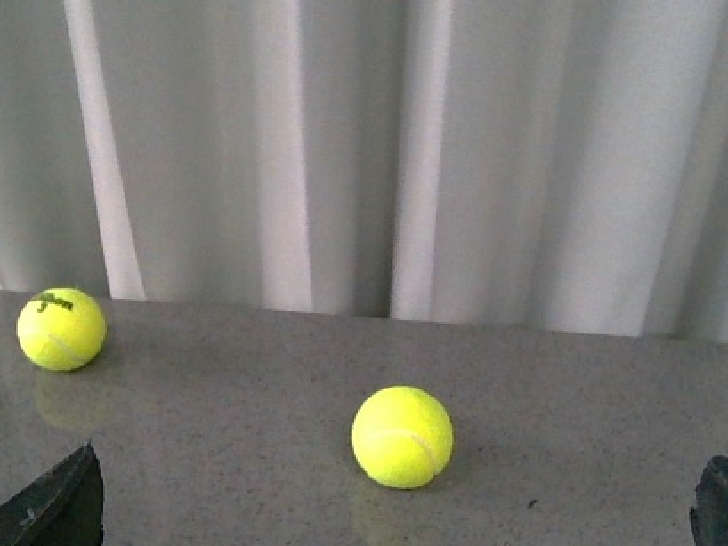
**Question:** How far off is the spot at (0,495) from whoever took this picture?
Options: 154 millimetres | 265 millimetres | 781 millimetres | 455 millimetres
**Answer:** 455 millimetres

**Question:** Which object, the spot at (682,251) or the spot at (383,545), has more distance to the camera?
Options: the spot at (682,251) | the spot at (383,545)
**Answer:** the spot at (682,251)

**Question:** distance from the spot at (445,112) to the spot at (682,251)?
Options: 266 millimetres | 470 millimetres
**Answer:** 266 millimetres

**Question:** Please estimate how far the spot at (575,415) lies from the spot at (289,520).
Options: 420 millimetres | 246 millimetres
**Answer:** 246 millimetres

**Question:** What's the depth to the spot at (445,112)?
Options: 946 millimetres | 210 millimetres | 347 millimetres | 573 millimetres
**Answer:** 573 millimetres

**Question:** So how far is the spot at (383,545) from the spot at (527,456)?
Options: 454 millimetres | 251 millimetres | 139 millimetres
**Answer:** 139 millimetres

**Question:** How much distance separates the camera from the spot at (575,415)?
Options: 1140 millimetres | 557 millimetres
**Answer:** 557 millimetres

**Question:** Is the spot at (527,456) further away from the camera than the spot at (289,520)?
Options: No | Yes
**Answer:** Yes

